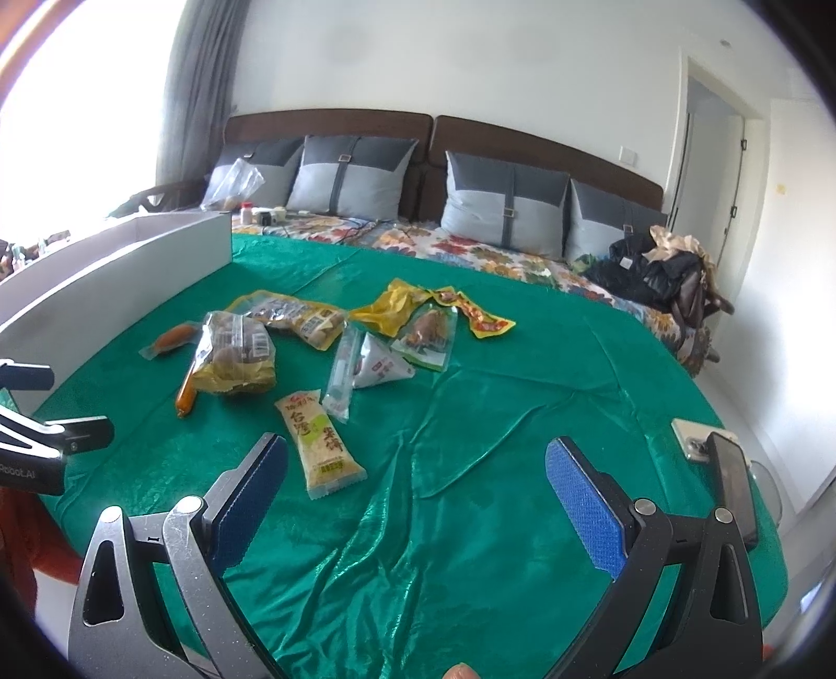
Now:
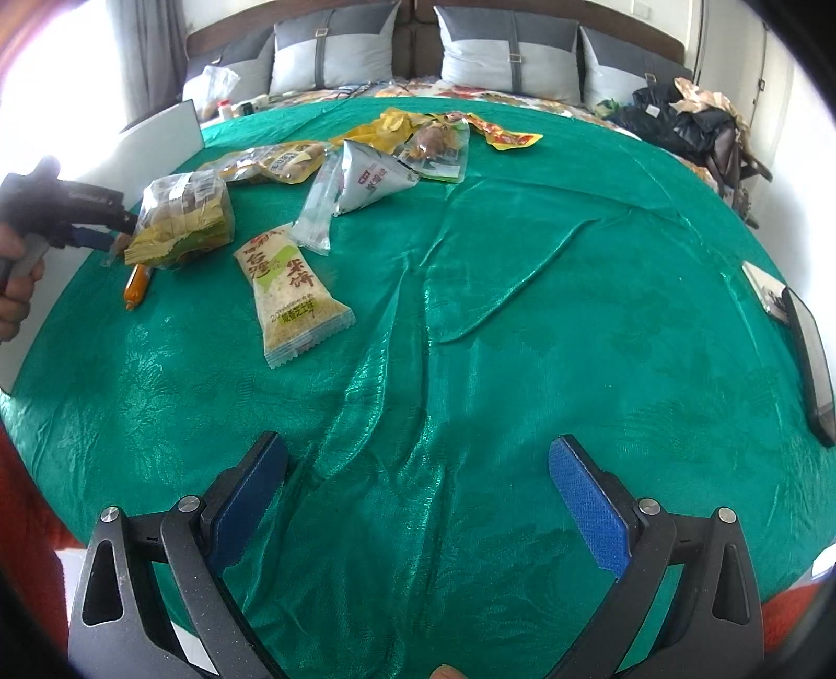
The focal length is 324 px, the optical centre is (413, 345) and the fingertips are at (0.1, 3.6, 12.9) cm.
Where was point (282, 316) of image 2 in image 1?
[321, 468]
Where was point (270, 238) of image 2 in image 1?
[308, 403]
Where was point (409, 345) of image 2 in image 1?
[400, 498]
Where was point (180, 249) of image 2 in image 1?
[235, 390]
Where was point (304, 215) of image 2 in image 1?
[332, 391]
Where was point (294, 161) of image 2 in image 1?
[320, 327]
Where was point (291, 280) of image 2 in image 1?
[327, 444]
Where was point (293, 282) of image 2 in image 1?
[328, 445]
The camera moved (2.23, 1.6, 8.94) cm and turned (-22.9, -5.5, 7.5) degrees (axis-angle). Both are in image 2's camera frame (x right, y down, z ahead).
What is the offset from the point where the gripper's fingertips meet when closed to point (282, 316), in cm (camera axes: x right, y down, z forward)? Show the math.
In image 1: (321, 468)
Lens distortion: small
Without the rotation = (321, 468) rotated by (22.9, 5.5, -7.5) degrees = (366, 340)
Shift in x = 366 − 282 = 84 px
Pixels from centre = 366 − 413 = -47 px
Depth = (focal length × move right − pixels from centre × move ahead) / shift = (324 × 2.23 − (-47) × 8.94) / 84 = (722.52 − (-420.18)) / 84 = 1142.7 / 84 = 13.6 cm
Right of the camera ≈ -5.9 cm
Down from the camera ≈ -1.3 cm
Offset = (right, down, depth) − fingertips = (-5.9, -1.3, 13.6) − (0.1, 3.6, 12.9) = (-6.0, -4.9, 0.7) cm
If I closed now, would that point be between the fingertips? no
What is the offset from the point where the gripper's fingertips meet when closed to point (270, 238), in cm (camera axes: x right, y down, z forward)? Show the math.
In image 1: (308, 403)
Lens distortion: too large to triangulate
Depth by eye ≈ 16.8 cm
Right of the camera ≈ -8.3 cm
Down from the camera ≈ -6.2 cm
Offset = (right, down, depth) − fingertips = (-8.3, -6.2, 16.8) − (0.1, 3.6, 12.9) = (-8.4, -9.8, 3.9) cm
If I closed now, would that point be between the fingertips? no
